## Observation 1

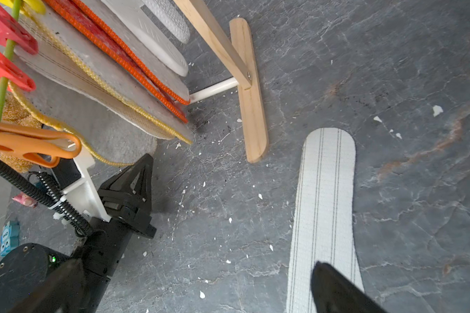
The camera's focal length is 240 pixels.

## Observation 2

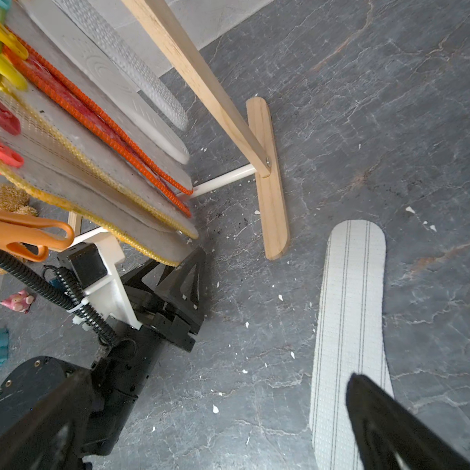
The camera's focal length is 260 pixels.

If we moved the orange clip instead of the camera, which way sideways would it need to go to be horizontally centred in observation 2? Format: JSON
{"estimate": "right"}
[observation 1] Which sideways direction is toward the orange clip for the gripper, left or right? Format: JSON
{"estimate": "left"}
